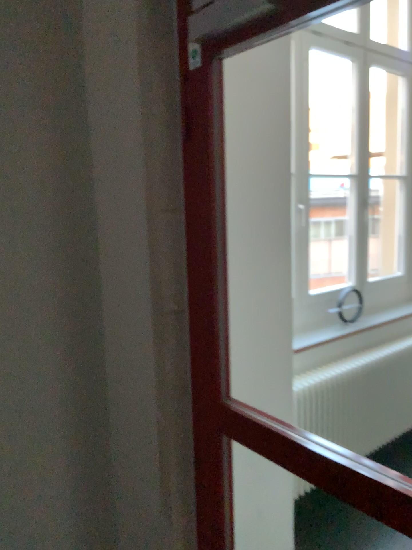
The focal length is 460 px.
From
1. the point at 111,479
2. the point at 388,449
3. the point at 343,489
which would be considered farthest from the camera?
the point at 388,449

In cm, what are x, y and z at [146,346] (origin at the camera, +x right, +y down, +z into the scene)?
(-20, 25, 153)

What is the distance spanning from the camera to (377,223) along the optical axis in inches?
149

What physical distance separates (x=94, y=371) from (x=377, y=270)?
2.75 meters

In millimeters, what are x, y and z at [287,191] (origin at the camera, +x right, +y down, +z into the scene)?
(328, -309, 1845)

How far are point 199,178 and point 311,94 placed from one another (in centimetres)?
308

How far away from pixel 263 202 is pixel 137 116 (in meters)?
0.61

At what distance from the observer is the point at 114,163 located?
1.60m

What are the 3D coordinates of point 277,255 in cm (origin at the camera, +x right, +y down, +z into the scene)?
(28, -5, 183)

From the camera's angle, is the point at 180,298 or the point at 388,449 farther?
the point at 388,449

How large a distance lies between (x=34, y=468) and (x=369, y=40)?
3.09 metres

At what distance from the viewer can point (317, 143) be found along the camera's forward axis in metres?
4.18

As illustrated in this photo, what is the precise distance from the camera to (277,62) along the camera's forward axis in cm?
176

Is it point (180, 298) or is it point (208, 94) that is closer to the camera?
point (208, 94)

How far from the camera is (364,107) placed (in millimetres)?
3033

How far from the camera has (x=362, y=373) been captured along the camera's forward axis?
2668 millimetres

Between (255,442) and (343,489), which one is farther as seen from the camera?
(255,442)

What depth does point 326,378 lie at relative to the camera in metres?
2.49

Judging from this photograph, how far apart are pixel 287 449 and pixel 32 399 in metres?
0.95

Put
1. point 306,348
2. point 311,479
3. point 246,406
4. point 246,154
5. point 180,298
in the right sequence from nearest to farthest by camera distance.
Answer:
1. point 311,479
2. point 246,406
3. point 180,298
4. point 246,154
5. point 306,348

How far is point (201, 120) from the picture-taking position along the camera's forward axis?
50.1 inches

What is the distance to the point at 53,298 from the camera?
1650 mm

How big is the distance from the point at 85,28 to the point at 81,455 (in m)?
1.56
